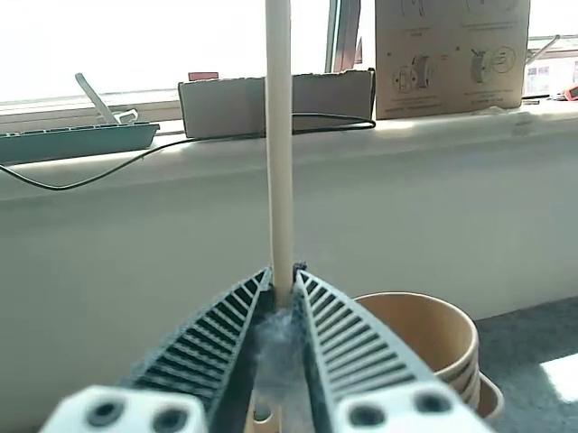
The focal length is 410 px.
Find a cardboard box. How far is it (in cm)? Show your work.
Location: (452, 53)
Edge pixels: (376, 59), (525, 59)
Apparent size = 525 - 376 = 149 px
True size ≈ 19.3 cm
Depth = focal length × true size / apparent size = 410 × 19.3 / 149 = 53.1 cm
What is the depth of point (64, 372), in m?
0.437
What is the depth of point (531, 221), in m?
0.545
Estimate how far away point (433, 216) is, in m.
0.506
